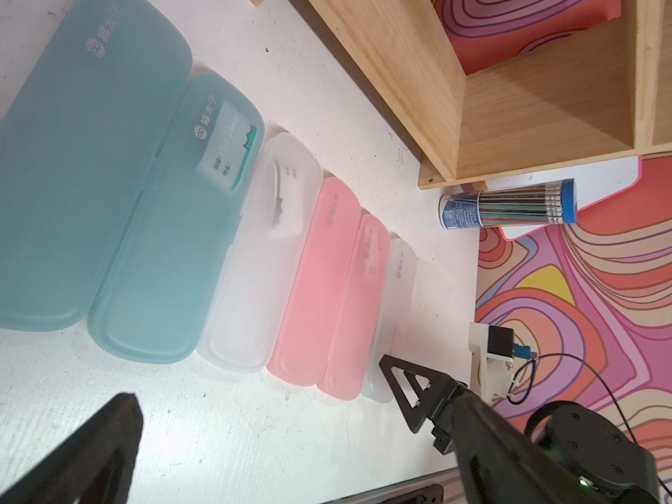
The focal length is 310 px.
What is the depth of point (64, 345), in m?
0.193
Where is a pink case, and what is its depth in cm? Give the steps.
Position in the image: (298, 364)
Edges: (291, 383), (350, 189)
Size in pixels = √((350 - 291)² + (383 - 189)²) = 203 px
Physical size ≈ 21.6 cm
Depth = focal length · physical size / size in pixels = 310 · 21.6 / 203 = 33.0 cm
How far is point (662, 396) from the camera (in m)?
0.546
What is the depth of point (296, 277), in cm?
32.5
